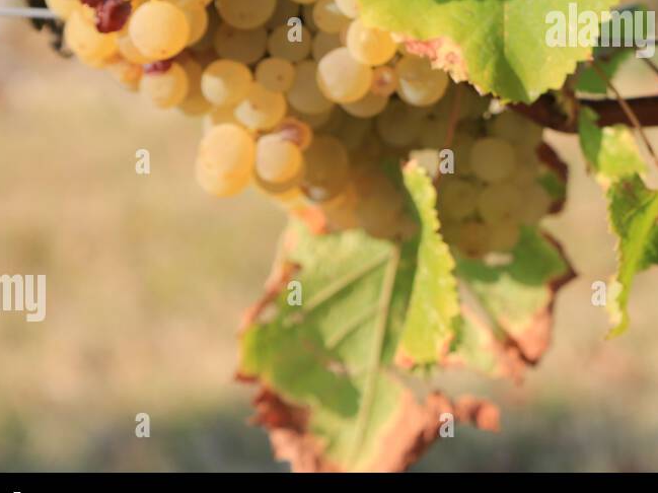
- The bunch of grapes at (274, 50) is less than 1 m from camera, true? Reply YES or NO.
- YES.
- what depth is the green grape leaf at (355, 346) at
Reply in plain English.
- Roughly 0.596 m from the viewpoint.
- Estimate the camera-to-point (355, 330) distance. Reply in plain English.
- It's 0.597 m away.
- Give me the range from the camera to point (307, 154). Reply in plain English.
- 0.546 m.
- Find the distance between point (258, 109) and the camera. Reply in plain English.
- It's roughly 0.529 m from the lens.
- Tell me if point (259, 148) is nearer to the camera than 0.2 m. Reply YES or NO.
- NO.
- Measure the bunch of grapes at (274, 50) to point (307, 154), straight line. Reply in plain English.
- The distance is about 0.033 m.
